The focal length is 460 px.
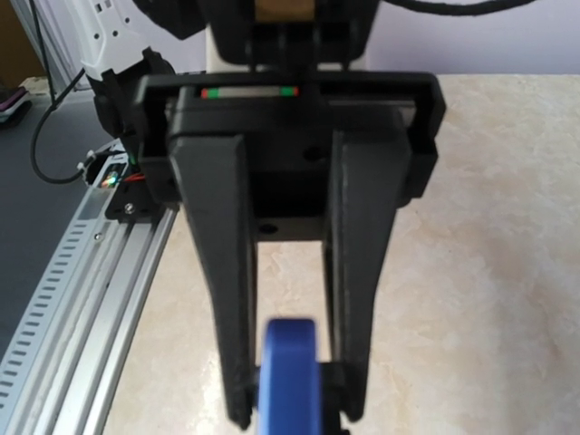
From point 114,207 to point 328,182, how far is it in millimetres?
412

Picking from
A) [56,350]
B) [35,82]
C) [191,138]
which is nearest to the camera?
[191,138]

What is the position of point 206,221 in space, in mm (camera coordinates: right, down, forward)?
(-21, 1, 122)

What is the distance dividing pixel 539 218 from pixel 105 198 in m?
0.481

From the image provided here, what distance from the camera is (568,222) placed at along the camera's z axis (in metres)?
0.409

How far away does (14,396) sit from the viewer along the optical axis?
371 millimetres

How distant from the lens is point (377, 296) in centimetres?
39.3

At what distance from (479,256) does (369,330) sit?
0.327 meters

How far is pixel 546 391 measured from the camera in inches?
12.21

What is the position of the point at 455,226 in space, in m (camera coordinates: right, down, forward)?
(0.163, 0.008, 0.430)

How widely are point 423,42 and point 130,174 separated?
0.444 m

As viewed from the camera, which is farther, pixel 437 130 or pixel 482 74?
pixel 482 74

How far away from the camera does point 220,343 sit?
0.377ft

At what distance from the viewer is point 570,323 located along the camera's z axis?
13.47 inches

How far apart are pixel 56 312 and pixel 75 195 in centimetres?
17.4

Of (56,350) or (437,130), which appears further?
(56,350)

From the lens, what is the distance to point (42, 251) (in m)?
0.491

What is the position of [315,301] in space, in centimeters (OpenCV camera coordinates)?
(2.6, 7.3, 39.9)

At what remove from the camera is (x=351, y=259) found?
0.392 feet

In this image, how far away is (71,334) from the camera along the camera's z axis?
41.1 cm

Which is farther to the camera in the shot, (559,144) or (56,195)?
(56,195)

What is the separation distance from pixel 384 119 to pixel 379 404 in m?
0.262

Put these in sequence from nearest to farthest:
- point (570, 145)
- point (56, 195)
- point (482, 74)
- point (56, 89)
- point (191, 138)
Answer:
point (191, 138) < point (570, 145) < point (56, 195) < point (482, 74) < point (56, 89)
